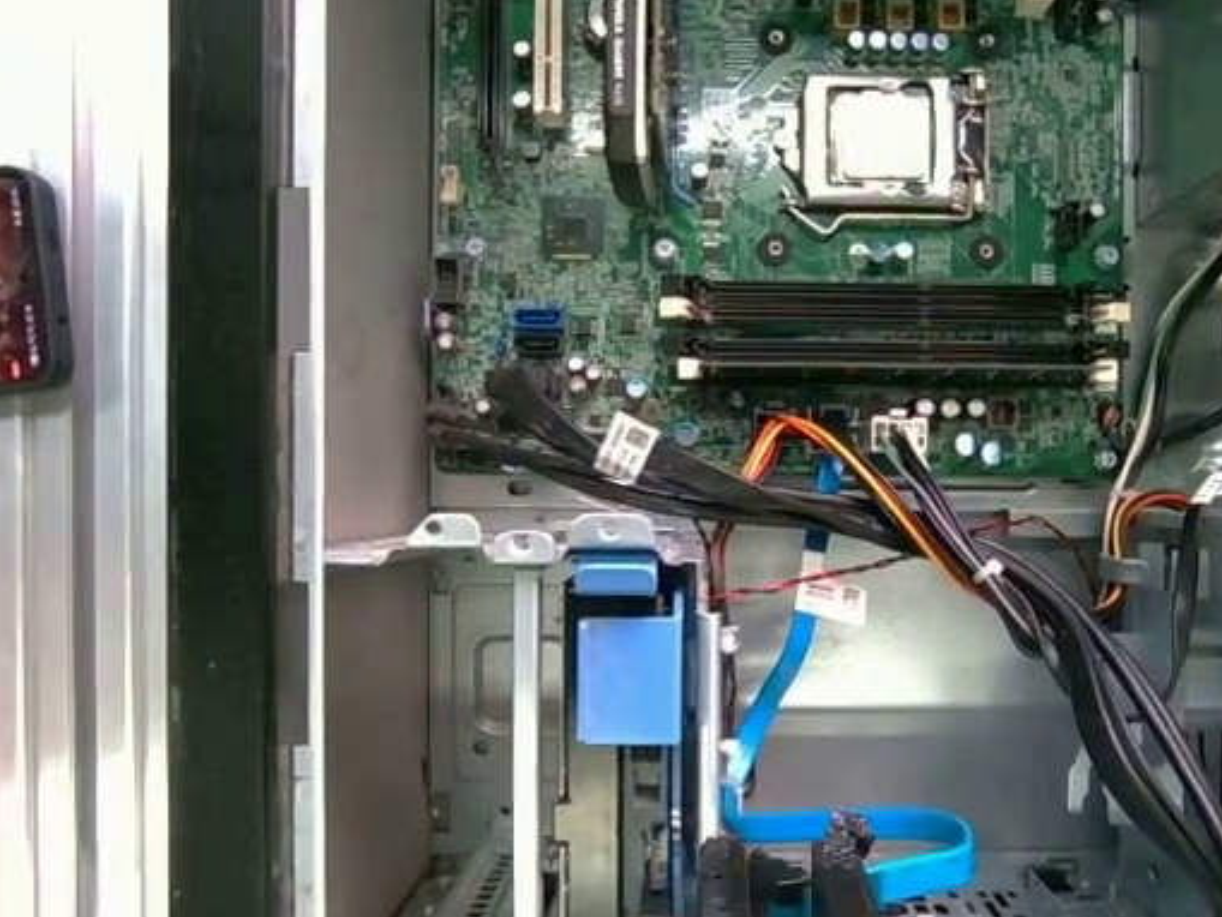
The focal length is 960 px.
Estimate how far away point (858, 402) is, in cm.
32.8
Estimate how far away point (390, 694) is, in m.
0.300
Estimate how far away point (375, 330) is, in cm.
27.7
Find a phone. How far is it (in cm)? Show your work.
Location: (13, 308)
Edges: (14, 169), (14, 390)
Span in pixels = 390 - 169 = 221 px
Physical span ~ 7.8 cm
Distance = focal length * physical span / span in pixels = 960 * 7.8 / 221 = 33.9 cm
